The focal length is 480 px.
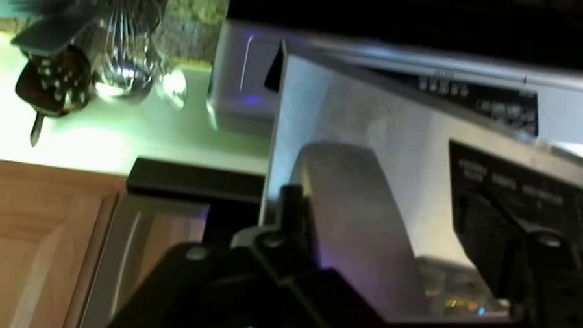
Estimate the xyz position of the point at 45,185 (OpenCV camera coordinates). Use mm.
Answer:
(-237, 21, 464)

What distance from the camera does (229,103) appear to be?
0.767 m

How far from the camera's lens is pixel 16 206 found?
0.449 meters

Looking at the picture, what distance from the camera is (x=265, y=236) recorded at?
4.89 inches

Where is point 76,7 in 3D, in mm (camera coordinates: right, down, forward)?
(-316, -230, 713)

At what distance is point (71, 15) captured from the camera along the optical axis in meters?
0.694

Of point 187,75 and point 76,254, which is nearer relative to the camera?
point 76,254

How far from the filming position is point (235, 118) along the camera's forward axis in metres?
0.761

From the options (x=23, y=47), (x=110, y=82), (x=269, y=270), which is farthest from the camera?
(x=110, y=82)

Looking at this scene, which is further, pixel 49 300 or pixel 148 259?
pixel 49 300

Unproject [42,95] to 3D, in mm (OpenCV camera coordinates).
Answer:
(-386, -107, 749)

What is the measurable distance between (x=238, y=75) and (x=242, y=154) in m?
0.152

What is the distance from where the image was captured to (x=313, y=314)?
88 millimetres

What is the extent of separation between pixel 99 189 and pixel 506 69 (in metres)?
0.693

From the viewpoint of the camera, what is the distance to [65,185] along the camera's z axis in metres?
0.467

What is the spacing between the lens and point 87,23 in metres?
0.703

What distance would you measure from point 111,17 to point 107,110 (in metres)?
0.180

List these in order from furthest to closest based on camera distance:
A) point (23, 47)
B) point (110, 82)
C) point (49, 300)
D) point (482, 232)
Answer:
point (110, 82) → point (23, 47) → point (49, 300) → point (482, 232)

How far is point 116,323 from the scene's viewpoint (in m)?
0.092

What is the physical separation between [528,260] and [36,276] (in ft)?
1.456

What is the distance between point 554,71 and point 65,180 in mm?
785

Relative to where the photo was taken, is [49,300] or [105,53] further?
[105,53]

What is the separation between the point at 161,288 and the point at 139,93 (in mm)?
756
